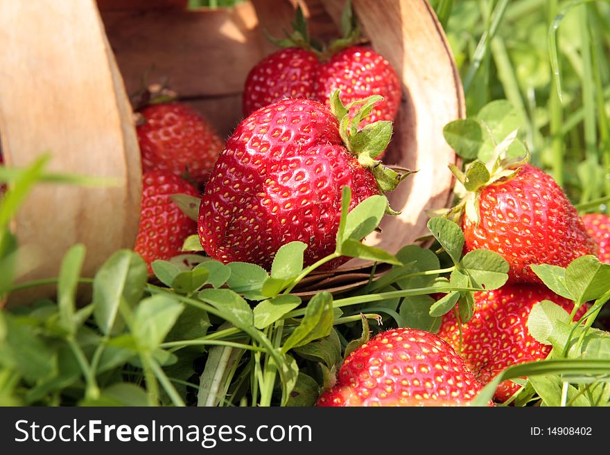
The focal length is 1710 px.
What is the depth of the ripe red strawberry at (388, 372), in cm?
41.9
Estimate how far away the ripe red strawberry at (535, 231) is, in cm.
45.5
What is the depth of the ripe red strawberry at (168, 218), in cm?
48.1
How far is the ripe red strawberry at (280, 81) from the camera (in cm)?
49.6
